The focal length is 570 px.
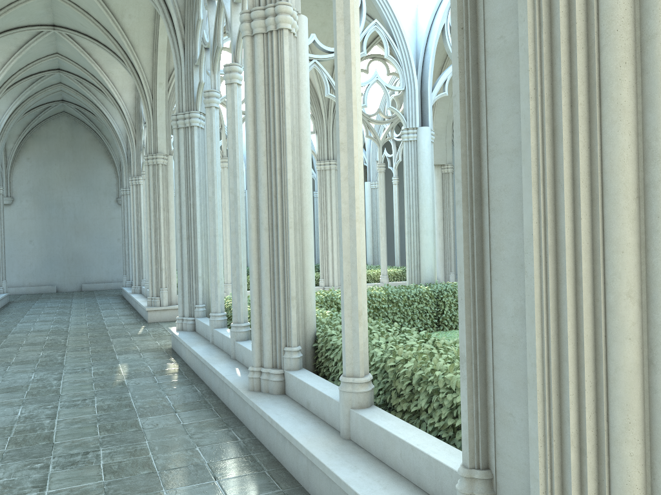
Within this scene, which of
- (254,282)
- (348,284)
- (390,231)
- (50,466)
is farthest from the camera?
(390,231)

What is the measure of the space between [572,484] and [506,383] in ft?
1.44

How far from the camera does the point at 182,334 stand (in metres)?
9.38

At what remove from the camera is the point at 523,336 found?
2224mm

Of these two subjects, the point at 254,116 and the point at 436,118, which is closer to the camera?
the point at 254,116

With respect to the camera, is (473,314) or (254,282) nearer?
(473,314)

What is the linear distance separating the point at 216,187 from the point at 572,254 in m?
6.87

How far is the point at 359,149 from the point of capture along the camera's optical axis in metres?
4.19

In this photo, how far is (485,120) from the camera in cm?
239

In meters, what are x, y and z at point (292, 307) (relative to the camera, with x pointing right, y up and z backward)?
(-0.36, -0.57, -5.43)

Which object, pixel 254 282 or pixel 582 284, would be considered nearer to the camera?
pixel 582 284

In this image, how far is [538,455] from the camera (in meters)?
2.06

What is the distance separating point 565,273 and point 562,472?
0.72 m

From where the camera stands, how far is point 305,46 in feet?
18.8

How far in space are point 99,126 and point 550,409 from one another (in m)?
25.4

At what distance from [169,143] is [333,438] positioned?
11560mm

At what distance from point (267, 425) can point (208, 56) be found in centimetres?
609

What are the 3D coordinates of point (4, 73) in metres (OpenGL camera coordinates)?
(-9.12, 4.86, -16.00)

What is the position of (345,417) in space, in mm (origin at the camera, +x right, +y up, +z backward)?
(110, -1229, -4136)

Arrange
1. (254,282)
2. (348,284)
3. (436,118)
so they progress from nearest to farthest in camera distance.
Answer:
(348,284), (254,282), (436,118)

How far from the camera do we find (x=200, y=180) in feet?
32.0

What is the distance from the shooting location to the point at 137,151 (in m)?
18.2

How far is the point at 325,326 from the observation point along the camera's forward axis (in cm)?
611
